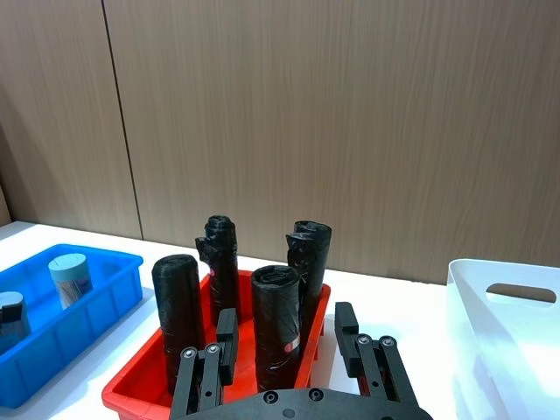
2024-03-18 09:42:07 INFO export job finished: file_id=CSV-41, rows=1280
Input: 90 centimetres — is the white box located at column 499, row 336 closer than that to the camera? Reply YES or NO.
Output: YES
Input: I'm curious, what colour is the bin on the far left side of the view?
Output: The bin on the far left is blue.
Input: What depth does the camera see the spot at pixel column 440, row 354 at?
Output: 43.4 centimetres
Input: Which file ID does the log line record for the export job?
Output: The log line records the file ID as CSV-41.
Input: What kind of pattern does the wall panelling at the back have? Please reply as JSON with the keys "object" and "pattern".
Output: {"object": "wall panelling", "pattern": "fine vertical wood grain"}
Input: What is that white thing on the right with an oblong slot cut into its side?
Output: It is a white plastic bin or box with a handle hole.
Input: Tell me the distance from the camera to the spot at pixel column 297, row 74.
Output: 53.0 centimetres
